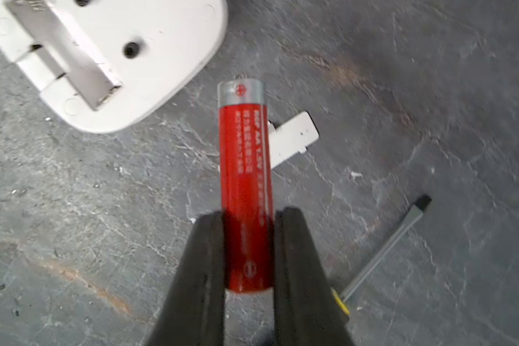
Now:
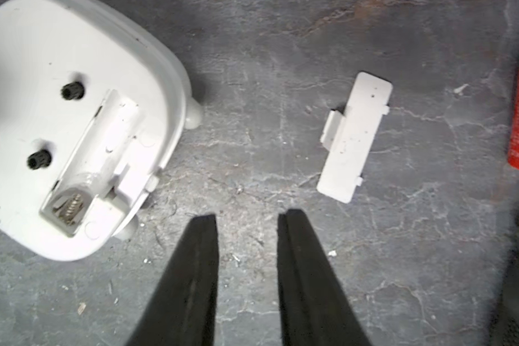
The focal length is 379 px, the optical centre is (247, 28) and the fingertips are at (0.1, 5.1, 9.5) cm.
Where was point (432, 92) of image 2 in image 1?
[338, 162]
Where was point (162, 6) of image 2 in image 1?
out of view
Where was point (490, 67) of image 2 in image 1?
[382, 175]
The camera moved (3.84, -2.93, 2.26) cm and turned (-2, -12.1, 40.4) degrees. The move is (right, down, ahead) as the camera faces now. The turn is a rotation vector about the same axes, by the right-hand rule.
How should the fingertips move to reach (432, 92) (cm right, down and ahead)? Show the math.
In image 1: (338, 162)
Lens distortion: small, but non-square pixels can throw off triangulation
Depth ≈ 17.7 cm
Right of the camera ≈ 8.7 cm
Down from the camera ≈ 2.8 cm
From the fingertips = (right, down, depth) - fingertips = (8.7, 2.8, 17.7) - (0.1, 5.1, 9.5) = (8.6, -2.3, 8.2) cm
Is that point where the fingertips would close? no
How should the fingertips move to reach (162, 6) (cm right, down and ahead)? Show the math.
In image 1: out of view, so can't triangulate
Depth ≈ 18.6 cm
Right of the camera = (x - centre x) * depth / focal length = (162 - 247) * 18.6 / 379 = -4.2 cm
Down from the camera = (y - centre y) * depth / focal length = (6 - 28) * 18.6 / 379 = -1.1 cm
From the fingertips = (right, down, depth) - fingertips = (-4.2, -1.1, 18.6) - (0.1, 5.1, 9.5) = (-4.3, -6.2, 9.1) cm
Is that point where the fingertips would close? no
